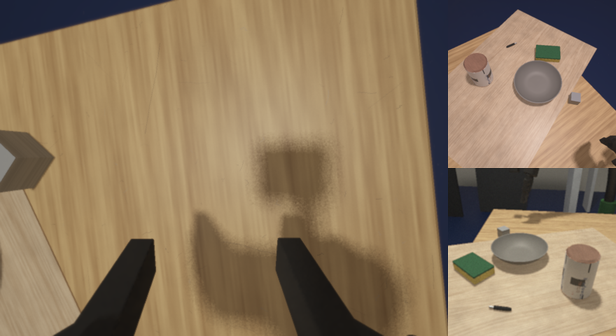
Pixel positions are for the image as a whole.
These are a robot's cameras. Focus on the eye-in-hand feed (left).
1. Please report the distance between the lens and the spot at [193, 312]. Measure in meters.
0.201
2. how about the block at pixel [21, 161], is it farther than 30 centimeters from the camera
no
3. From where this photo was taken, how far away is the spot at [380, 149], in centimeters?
17.0
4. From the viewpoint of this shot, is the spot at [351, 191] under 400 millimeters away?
yes
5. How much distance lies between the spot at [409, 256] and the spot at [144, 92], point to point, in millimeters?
209
